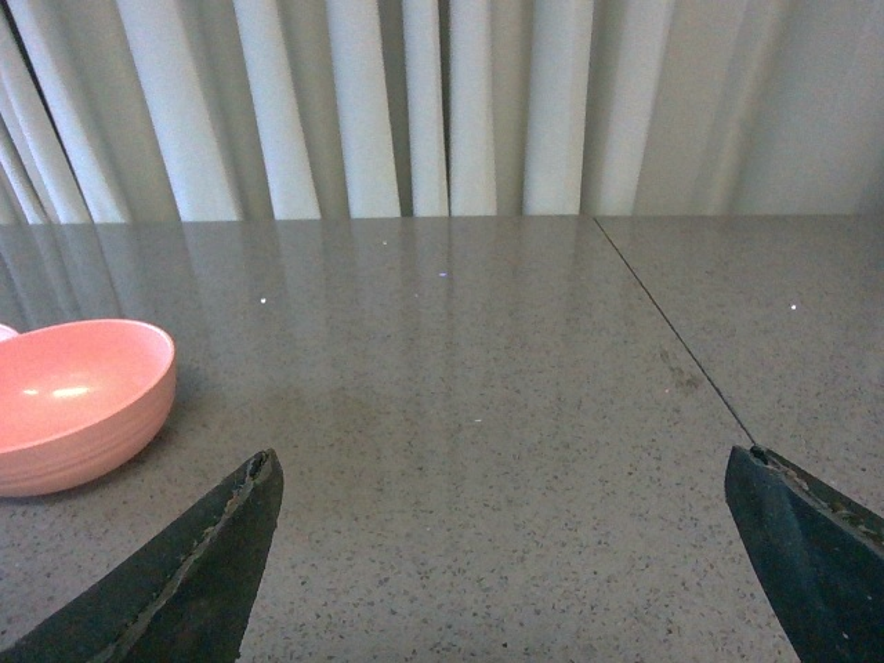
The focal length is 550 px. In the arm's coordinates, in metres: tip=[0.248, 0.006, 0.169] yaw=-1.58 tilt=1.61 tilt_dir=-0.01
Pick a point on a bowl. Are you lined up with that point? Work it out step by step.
Bowl: at (68, 399)
Going straight down, the gripper lands: below the image
Error right in the image ≈ -0.260 m
Error up in the image ≈ 0.221 m
Image right, in the arm's axes = (cos(yaw), sin(yaw)) = (cos(-1.58), sin(-1.58)) = (-0.009, -1.000)
Image up, in the arm's axes = (-sin(yaw), cos(yaw)) = (1.000, -0.009)
Move = error right × image right + error up × image up = -0.260 × (-0.009, -1.000) + 0.221 × (1.000, -0.009) = (0.223, 0.258) m
New position = tip + move = (0.248, 0.006) + (0.223, 0.258) = (0.471, 0.264) m
Length of the move = √(0.223² + 0.258²) = 0.341 m
Lined up (within 0.02 m)? 0.341 ≥ 0.02, so no
